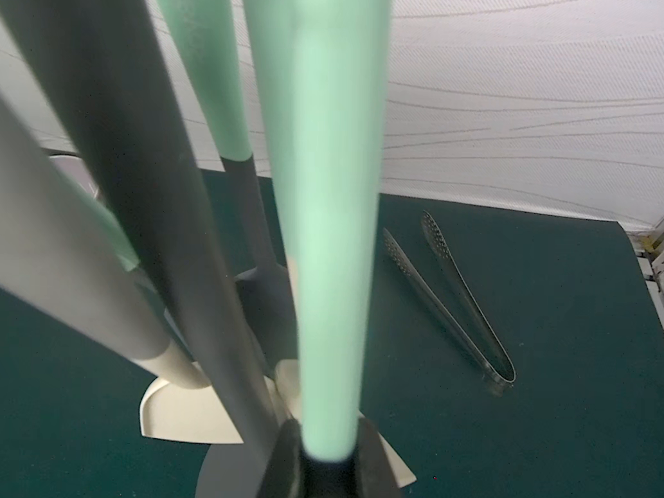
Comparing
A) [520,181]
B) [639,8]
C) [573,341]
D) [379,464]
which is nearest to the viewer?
[379,464]

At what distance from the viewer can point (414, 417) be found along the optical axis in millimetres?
406

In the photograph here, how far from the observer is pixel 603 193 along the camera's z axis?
0.49m

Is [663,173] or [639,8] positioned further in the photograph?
[663,173]

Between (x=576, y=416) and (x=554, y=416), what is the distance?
0.81 inches

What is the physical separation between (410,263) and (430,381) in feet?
0.40

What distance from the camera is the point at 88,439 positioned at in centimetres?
38.6

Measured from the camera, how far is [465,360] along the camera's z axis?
0.44 metres

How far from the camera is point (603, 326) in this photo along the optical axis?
46.3 centimetres

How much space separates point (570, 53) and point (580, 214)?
0.684 feet

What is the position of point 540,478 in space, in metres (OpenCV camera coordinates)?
(0.172, 0.175, 0.386)

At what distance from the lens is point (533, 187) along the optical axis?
0.51 meters

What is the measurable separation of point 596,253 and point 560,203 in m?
0.07

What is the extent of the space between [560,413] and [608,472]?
0.05m

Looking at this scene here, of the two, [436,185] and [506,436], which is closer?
[506,436]

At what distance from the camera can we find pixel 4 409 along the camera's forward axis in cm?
39.6

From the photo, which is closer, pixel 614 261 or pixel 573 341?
pixel 573 341

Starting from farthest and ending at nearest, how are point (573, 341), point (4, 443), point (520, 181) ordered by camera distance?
point (520, 181) → point (573, 341) → point (4, 443)

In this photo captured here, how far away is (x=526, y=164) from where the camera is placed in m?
0.48

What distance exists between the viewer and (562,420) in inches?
16.21

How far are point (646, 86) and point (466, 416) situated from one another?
0.33 metres

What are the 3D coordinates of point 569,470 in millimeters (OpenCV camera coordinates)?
(198, 171, 390)

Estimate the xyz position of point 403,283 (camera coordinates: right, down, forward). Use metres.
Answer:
(0.078, 0.033, 0.481)
